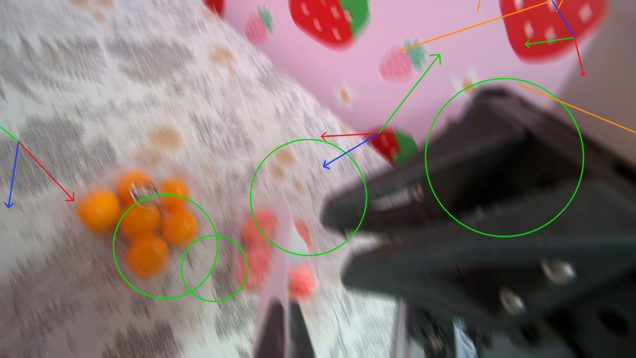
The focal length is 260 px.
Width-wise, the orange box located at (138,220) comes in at 114 mm.
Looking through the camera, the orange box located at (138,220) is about 227 mm away.
